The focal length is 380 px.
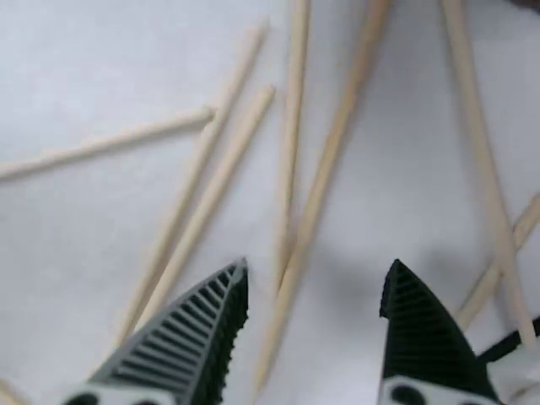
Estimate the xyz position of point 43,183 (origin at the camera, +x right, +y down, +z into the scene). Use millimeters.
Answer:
(-80, -5, 142)

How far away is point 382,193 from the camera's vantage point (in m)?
0.14

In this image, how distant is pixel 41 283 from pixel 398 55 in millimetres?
164

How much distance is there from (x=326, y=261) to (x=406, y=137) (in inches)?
2.27

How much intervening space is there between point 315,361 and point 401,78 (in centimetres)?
13.3

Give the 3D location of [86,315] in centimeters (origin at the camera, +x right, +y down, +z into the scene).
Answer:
(-7.8, 5.2, 17.2)

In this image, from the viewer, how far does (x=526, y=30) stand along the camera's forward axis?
0.395 feet

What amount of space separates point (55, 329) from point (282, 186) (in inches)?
4.90

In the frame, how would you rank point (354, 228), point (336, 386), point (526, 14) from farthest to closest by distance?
point (336, 386) → point (354, 228) → point (526, 14)

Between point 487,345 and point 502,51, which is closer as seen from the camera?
point 502,51

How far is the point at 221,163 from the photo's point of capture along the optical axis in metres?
0.14

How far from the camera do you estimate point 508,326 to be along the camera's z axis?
17.1 cm

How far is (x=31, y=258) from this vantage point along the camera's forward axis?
15.7 centimetres

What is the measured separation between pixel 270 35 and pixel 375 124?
0.152 feet

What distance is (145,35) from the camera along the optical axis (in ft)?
0.39

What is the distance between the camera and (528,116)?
13.3 centimetres

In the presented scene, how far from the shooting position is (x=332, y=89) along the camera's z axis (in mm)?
128

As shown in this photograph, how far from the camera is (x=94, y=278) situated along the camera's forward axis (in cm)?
16.2

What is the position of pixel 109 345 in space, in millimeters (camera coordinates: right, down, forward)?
(-71, 69, 180)

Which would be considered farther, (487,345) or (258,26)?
(487,345)

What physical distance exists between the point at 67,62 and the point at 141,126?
2.9cm

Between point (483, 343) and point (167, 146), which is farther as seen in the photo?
point (483, 343)

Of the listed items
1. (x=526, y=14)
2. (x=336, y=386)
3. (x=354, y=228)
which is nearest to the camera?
(x=526, y=14)
